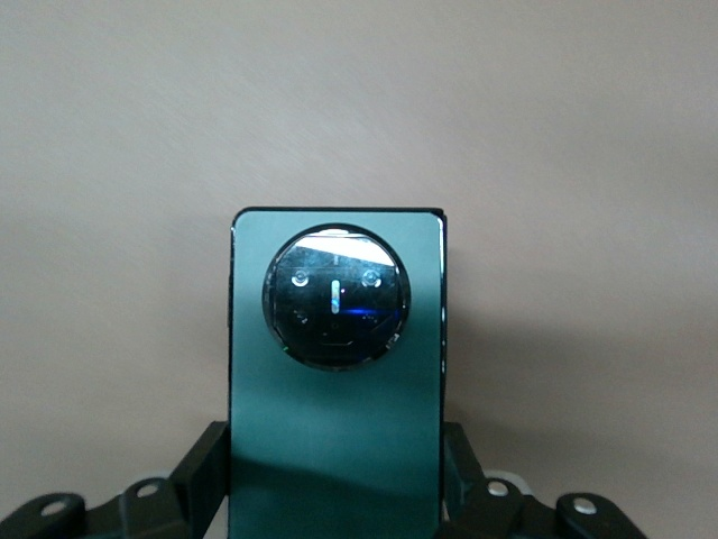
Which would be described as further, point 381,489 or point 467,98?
point 467,98

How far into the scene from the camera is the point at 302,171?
0.646 ft

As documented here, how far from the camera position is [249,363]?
13.3 cm

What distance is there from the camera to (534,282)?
202mm

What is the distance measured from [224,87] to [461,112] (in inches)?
4.20

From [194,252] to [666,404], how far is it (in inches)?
9.29

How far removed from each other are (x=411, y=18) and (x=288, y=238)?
126mm

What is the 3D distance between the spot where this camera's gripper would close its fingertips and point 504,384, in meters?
0.089

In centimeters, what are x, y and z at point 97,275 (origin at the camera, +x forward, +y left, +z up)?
(20.1, 12.3, -0.1)

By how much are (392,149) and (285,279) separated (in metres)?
0.096

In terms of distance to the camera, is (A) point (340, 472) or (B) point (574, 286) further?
(B) point (574, 286)

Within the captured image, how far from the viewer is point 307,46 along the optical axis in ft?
0.629

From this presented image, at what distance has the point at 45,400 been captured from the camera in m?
0.206

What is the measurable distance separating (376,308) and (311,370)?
2.8cm

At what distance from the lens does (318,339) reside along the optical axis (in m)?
0.128

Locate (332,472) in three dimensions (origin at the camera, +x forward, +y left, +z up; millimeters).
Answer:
(131, 9, -60)

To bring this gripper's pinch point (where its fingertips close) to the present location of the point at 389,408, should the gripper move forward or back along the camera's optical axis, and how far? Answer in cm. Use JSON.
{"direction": "back", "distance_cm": 3.3}

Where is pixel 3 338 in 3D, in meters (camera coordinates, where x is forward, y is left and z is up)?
(0.203, 0.169, -0.030)

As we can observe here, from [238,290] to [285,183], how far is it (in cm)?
7.8

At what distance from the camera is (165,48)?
7.54 inches

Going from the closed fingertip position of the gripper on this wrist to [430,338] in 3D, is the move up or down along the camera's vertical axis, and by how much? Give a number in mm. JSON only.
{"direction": "up", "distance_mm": 43}

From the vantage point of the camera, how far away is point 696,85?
194mm

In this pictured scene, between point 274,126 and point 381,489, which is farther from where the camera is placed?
point 274,126

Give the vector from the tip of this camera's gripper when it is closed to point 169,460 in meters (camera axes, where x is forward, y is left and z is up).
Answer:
(0.045, 0.083, -0.028)

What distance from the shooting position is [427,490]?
130 mm
